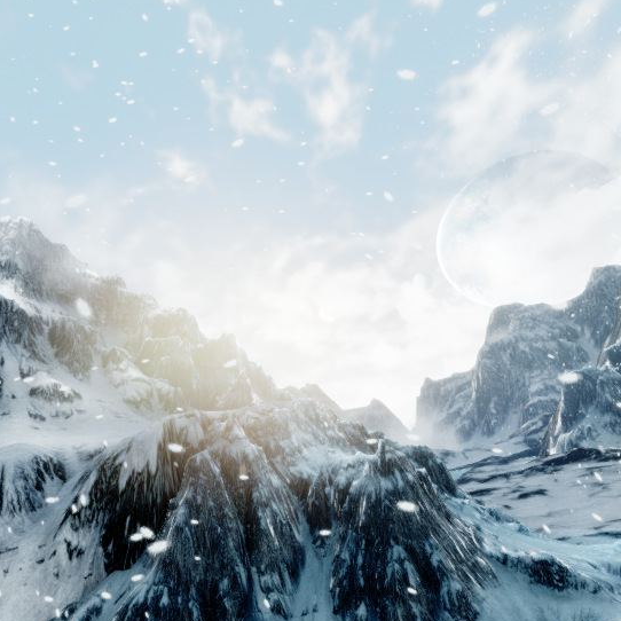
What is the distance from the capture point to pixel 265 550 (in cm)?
654

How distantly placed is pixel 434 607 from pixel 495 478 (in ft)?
76.0

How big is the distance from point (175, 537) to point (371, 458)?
4.10 m

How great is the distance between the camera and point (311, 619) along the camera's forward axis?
18.7 feet

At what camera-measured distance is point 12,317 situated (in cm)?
1963

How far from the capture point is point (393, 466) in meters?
7.36

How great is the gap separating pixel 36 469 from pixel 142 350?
748 inches

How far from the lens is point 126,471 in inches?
303

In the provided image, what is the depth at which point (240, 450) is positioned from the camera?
8176 mm

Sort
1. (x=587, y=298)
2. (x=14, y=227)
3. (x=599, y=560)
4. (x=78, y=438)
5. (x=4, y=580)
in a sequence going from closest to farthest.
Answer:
(x=4, y=580) → (x=599, y=560) → (x=78, y=438) → (x=14, y=227) → (x=587, y=298)

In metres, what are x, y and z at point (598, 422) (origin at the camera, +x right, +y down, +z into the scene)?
(25.14, 9.96, 33.29)

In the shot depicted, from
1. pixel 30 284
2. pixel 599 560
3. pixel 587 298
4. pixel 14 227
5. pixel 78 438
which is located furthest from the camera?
pixel 587 298

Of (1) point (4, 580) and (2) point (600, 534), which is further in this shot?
(2) point (600, 534)

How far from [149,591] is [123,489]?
7.44 feet

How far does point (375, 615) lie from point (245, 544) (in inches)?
98.8

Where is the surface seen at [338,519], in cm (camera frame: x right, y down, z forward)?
(54, 428, 733)

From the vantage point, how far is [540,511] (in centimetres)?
1420

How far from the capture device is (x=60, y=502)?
8.20m

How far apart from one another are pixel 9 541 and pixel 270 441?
18.6ft

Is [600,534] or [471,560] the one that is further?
[600,534]

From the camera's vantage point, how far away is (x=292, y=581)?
632 centimetres

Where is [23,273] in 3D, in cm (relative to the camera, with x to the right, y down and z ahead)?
(-2232, -280, 2732)

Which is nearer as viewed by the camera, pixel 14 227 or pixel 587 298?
pixel 14 227
